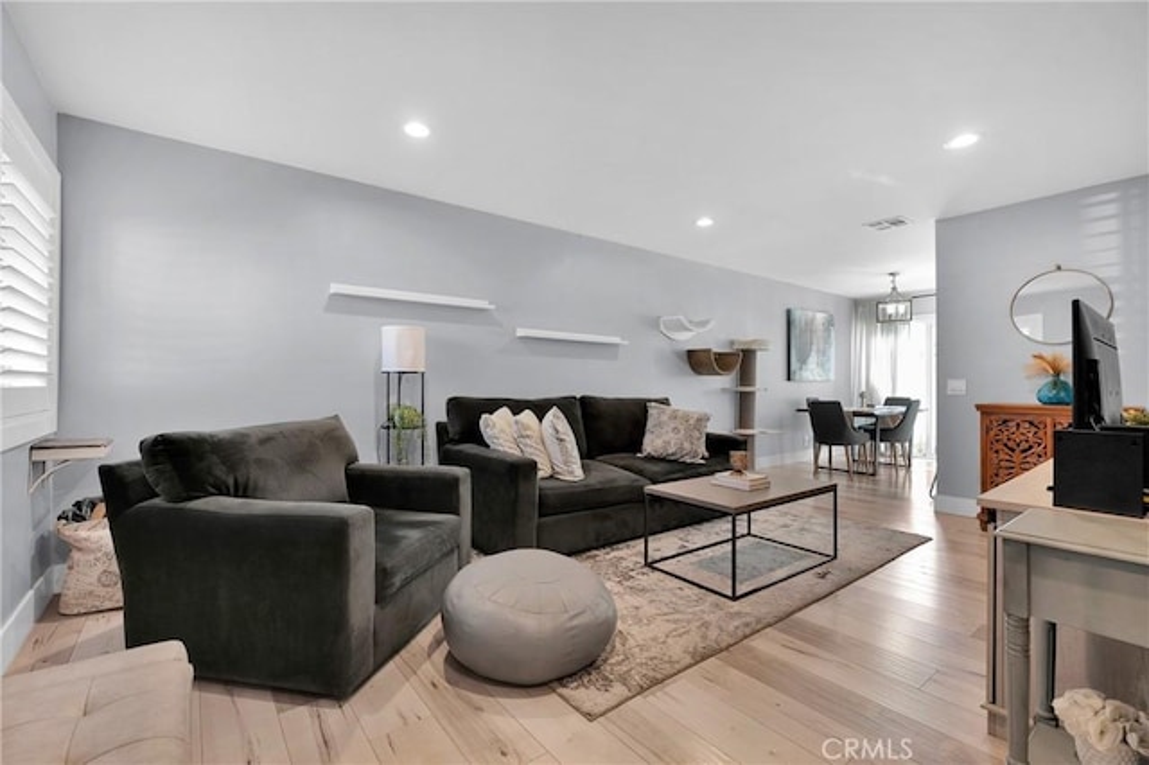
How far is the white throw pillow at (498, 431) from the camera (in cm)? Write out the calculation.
Edge pixels: (503, 406), (513, 454)
Actual span: about 31.2 cm
Apparent span = sqrt((513 - 503)^2 + (454 - 406)^2) = 49 px
Focal length: about 530 px
Distance = focal length * actual span / apparent span = 530 * 31.2 / 49 = 337.5 cm
